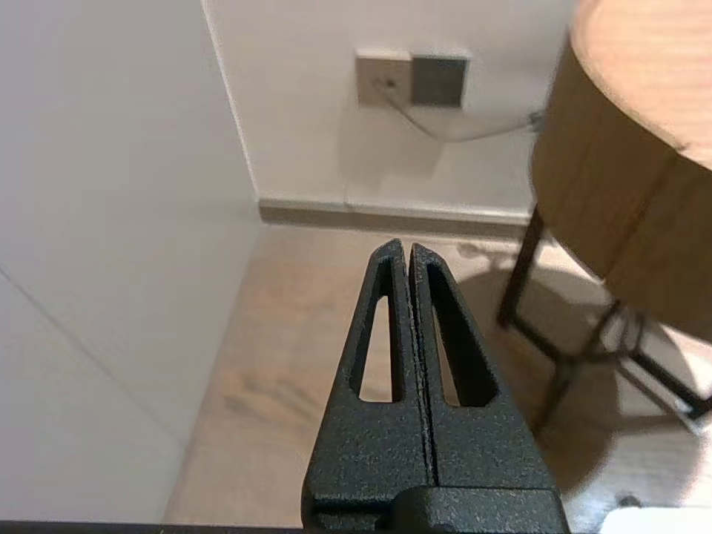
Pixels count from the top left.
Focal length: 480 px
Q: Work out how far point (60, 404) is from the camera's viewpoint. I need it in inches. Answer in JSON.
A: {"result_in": 20.6}
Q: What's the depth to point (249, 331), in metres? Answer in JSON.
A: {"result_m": 1.010}
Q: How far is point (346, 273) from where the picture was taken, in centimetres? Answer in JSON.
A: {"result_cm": 109.8}
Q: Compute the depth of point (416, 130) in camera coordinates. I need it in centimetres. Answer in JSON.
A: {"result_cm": 93.8}
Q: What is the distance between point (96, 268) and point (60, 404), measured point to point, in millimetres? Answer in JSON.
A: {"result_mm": 153}
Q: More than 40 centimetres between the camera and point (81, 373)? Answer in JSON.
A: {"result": true}
